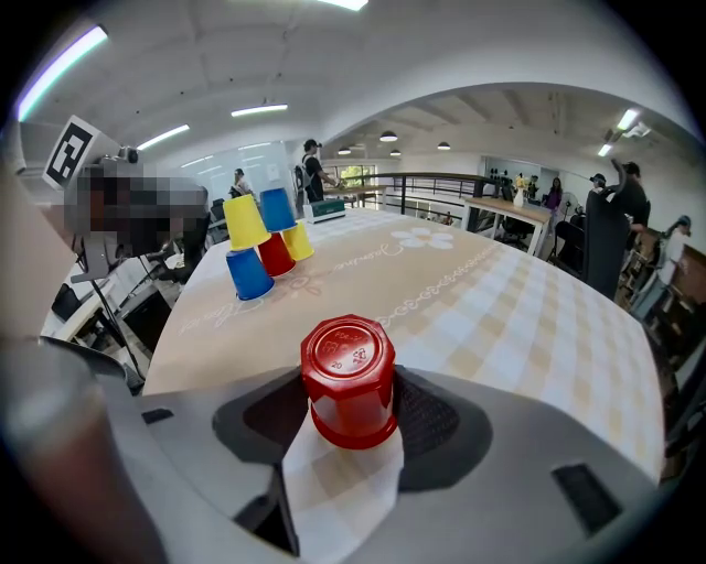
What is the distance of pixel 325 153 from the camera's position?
4.17m

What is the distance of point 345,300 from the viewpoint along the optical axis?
235mm

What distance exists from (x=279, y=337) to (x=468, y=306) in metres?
0.25

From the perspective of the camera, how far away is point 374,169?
481.1cm

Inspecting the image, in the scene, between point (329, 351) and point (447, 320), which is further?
point (447, 320)

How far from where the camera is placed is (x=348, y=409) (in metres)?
0.07

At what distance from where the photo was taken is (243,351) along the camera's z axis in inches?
6.75

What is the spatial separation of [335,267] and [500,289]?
0.29m

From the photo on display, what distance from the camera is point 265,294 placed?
26.3 cm

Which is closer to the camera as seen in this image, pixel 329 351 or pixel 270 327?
pixel 329 351

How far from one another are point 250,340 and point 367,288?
0.584 feet

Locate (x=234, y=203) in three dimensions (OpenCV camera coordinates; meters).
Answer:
(-0.173, -0.124, 0.201)

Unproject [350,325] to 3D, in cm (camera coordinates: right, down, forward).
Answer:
(-0.1, 2.2, 9.4)

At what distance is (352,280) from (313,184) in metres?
2.61

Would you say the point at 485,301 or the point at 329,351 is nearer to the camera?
the point at 329,351

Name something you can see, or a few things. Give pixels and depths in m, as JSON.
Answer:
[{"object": "red cup", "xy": [349, 379], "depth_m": 0.071}]

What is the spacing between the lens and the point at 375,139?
4.21 meters

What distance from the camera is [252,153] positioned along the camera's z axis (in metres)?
3.10
